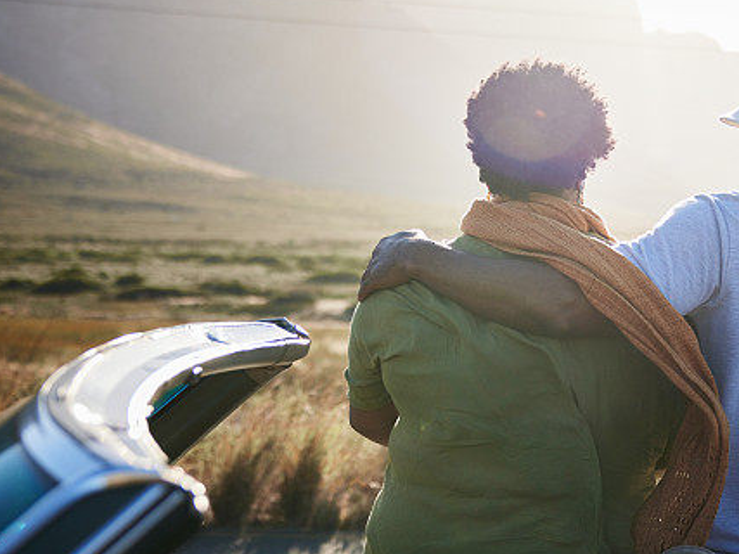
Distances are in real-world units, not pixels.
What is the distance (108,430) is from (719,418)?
1343 millimetres

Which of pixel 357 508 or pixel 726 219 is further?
pixel 357 508

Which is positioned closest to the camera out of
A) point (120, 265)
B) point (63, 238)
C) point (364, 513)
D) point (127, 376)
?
point (127, 376)

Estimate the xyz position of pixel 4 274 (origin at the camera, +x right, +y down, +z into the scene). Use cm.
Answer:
(-2228, -20, 5696)

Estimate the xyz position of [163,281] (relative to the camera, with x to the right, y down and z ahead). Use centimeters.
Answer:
(-1116, 21, 4964)

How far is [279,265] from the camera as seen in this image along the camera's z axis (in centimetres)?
5661

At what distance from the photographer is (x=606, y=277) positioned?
1980mm

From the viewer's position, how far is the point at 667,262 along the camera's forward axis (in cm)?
198

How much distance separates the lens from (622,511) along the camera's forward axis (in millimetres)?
2185

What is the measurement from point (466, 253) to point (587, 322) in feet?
1.13

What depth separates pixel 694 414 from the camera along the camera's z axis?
1.97 m

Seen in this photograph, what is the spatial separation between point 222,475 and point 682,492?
156 inches

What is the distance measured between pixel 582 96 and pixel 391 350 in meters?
0.84

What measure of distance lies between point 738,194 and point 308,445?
4.02 meters

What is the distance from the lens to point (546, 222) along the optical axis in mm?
2141

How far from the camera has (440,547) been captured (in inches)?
83.4

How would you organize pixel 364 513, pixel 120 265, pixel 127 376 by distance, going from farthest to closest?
pixel 120 265, pixel 364 513, pixel 127 376

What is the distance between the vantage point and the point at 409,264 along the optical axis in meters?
2.16

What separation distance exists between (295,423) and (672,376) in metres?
4.59

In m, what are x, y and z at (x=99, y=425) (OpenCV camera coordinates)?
(-0.35, 0.19, 1.20)

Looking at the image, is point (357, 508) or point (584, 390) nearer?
point (584, 390)

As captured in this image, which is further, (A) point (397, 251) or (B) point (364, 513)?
(B) point (364, 513)

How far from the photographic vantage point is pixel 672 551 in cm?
172
